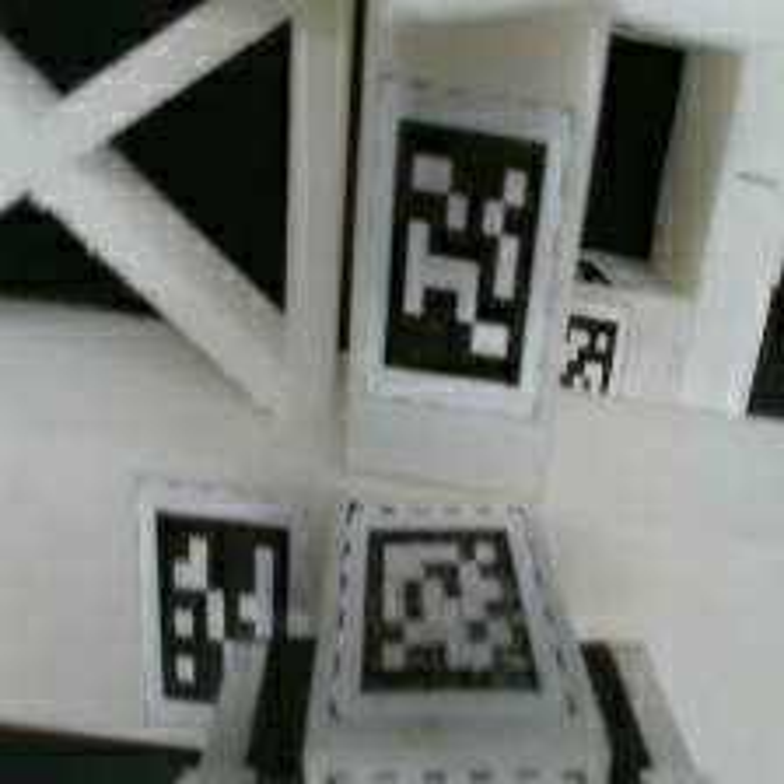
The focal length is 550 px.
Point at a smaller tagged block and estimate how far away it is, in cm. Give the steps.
Position in the image: (218, 568)
Opposite edges: (145, 603), (302, 603)
Size in the image = 302 - 145 = 157 px
Real size ≈ 2.4 cm
Depth = focal length · real size / size in the image = 550 · 2.4 / 157 = 8.4 cm
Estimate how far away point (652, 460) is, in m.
0.096
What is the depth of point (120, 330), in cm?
10.3
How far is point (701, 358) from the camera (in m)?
0.155
